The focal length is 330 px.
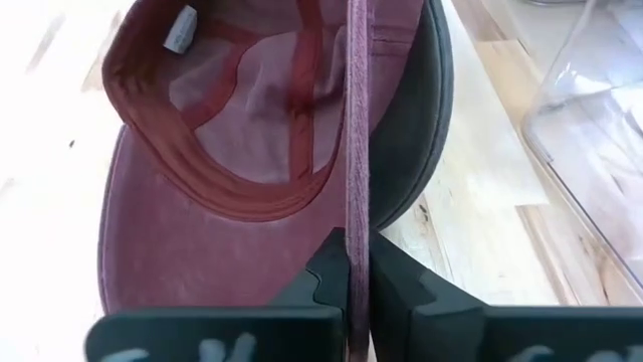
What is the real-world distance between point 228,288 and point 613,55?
325 millimetres

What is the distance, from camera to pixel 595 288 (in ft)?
0.535

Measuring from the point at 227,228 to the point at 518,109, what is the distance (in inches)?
8.22

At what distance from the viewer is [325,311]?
0.036 meters

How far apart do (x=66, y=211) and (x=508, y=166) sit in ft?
0.880

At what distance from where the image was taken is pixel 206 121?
19.0 centimetres

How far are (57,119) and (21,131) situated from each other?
23 millimetres

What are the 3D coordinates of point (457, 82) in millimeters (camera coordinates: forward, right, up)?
(241, 100, 74)

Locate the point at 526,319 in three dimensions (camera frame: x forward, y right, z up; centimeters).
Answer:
(3.6, 2.3, -1.5)

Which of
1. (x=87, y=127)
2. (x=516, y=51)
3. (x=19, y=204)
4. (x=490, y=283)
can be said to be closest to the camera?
(x=490, y=283)

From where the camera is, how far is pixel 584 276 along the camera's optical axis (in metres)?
0.166

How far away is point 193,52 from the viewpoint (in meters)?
0.200

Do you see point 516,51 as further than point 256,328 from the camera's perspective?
Yes

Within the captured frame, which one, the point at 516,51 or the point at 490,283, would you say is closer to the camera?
the point at 490,283

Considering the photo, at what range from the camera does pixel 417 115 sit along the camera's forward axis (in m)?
0.125

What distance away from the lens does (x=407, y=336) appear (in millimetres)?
61

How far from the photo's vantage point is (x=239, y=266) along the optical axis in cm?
16.2
